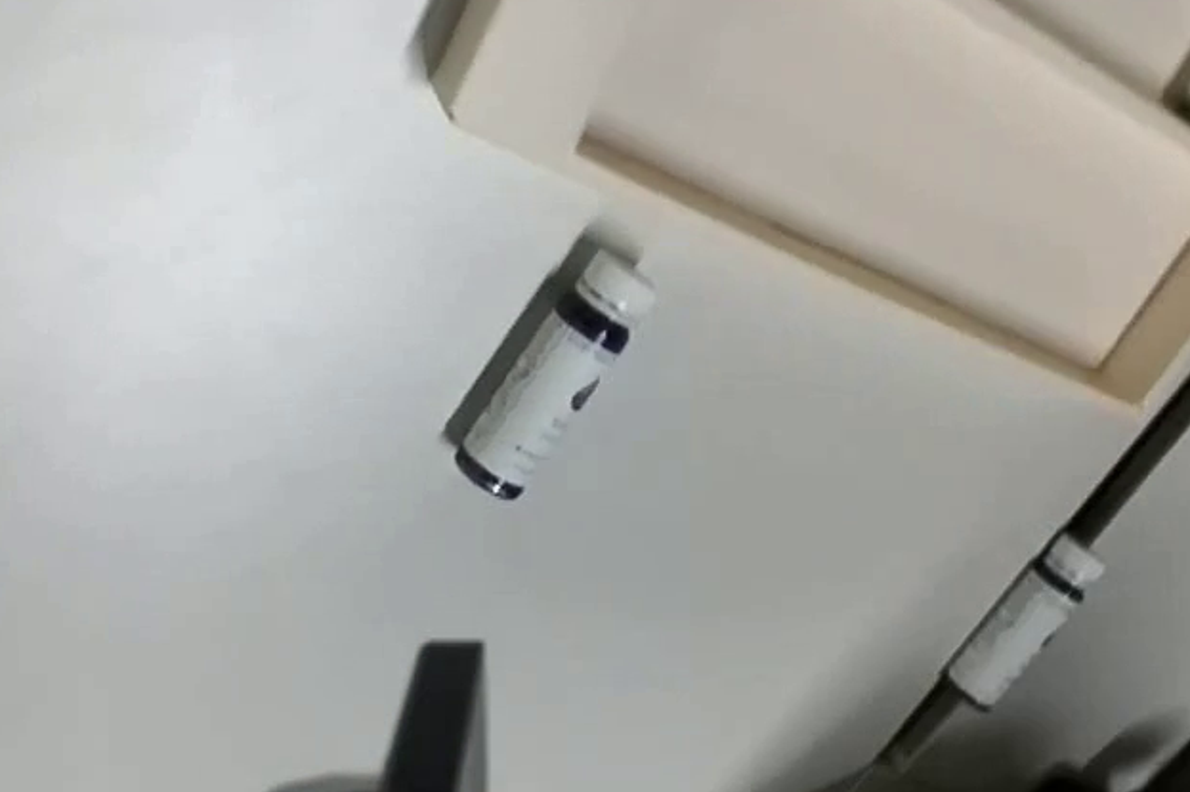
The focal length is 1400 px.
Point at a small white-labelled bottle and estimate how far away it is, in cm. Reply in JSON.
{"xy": [585, 333], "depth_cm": 40.7}
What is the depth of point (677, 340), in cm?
44.0
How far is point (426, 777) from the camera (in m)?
0.13
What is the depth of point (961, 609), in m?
0.56
